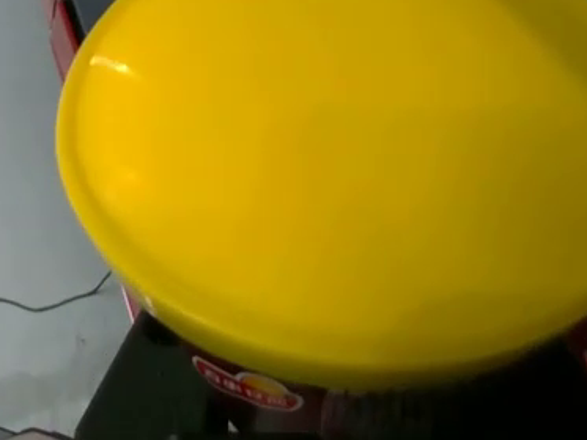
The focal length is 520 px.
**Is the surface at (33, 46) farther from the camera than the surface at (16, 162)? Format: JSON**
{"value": true}

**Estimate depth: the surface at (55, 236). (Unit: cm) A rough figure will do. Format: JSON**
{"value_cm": 131}

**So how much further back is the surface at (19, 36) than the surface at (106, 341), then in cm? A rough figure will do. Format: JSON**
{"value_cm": 49}

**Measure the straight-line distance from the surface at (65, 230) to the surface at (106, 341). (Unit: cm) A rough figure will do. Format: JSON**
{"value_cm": 33}

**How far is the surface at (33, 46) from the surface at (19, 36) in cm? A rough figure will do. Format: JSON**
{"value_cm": 8}

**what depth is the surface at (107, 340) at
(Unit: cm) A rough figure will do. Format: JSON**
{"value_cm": 119}

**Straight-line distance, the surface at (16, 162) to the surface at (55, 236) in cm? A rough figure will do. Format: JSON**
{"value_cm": 28}

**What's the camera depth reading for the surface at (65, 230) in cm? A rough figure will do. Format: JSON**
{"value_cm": 132}

